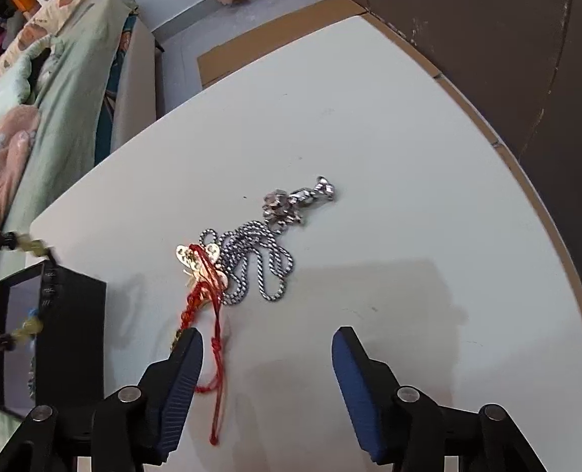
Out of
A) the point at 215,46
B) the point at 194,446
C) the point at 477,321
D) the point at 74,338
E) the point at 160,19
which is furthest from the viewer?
the point at 160,19

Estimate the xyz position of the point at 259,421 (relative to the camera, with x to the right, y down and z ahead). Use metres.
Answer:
(-0.014, 0.094, 0.136)

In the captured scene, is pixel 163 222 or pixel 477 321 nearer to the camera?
pixel 477 321

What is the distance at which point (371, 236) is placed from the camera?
6.03 inches

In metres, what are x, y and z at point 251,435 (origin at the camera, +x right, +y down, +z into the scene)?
(-0.018, 0.102, 0.135)

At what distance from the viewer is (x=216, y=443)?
0.452 ft

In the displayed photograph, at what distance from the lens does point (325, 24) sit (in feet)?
3.068

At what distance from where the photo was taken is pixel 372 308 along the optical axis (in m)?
0.140

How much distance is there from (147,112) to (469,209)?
3.077ft

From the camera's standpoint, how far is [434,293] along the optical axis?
132 mm

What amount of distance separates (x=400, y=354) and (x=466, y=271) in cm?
4.9

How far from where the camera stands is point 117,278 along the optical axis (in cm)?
20.6

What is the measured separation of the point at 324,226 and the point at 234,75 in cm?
17.0

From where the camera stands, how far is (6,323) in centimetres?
17.9

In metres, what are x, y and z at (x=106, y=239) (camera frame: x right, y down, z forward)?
(-0.152, 0.001, 0.226)

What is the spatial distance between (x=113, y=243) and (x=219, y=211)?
0.337 ft

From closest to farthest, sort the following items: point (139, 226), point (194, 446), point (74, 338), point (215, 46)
point (194, 446) → point (74, 338) → point (139, 226) → point (215, 46)

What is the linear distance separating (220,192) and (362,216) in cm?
9.3

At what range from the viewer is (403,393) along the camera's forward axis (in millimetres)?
77

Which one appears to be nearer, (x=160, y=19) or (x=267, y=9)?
(x=267, y=9)

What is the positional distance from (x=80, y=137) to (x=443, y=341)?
2.101 feet

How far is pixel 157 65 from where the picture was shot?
46.18 inches

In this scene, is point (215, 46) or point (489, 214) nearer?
point (489, 214)
